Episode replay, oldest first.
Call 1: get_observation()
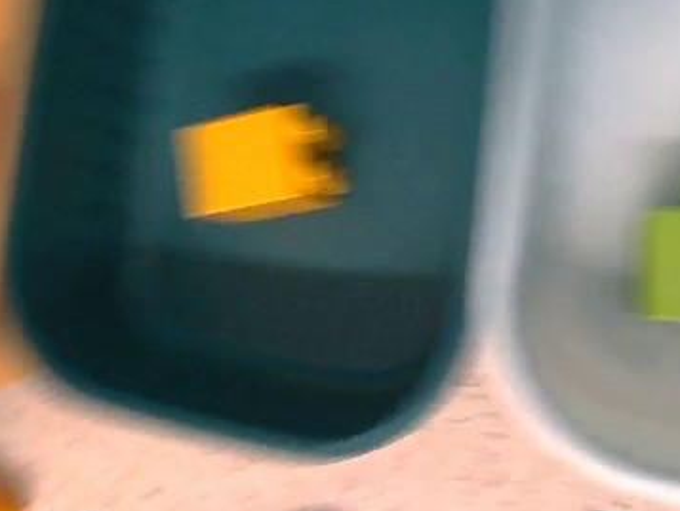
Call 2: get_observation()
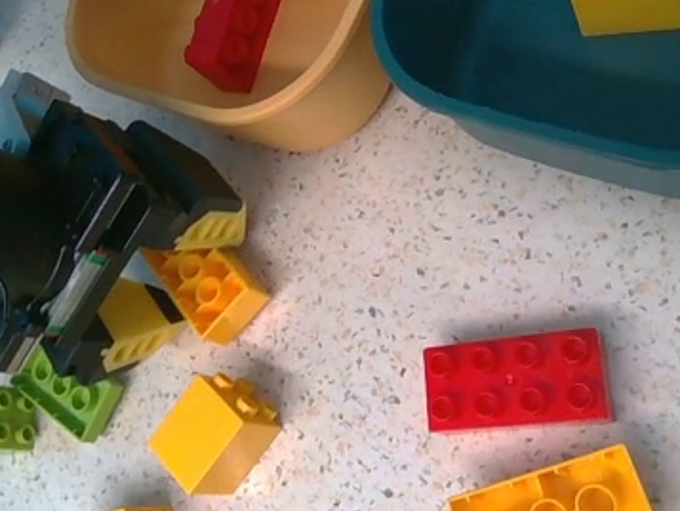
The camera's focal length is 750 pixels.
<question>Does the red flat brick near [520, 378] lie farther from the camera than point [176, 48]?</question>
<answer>No.</answer>
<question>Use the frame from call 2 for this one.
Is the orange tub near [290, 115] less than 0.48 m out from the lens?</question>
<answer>Yes.</answer>
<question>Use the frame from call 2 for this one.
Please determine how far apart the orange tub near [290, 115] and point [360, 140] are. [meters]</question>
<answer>Roughly 0.055 m.</answer>
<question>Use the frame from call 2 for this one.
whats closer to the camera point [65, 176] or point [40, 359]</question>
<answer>Point [65, 176].</answer>
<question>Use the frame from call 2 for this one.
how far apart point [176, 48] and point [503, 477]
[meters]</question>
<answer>Roughly 0.276 m.</answer>
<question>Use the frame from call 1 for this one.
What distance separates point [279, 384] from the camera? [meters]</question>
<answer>Roughly 0.273 m.</answer>
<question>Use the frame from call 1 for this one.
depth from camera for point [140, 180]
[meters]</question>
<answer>Roughly 0.300 m.</answer>
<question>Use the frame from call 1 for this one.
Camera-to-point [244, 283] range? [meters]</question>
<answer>Roughly 0.289 m.</answer>
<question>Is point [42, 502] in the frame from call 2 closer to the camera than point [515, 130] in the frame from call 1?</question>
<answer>No.</answer>
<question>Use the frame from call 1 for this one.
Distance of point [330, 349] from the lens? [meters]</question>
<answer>Roughly 0.275 m.</answer>
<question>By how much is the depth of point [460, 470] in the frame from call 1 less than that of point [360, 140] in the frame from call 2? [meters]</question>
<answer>0.082 m.</answer>
